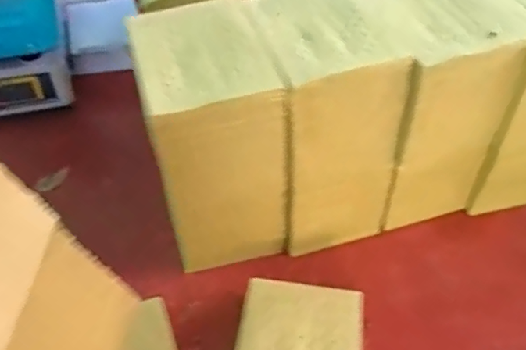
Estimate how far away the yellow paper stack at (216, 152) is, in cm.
54.2
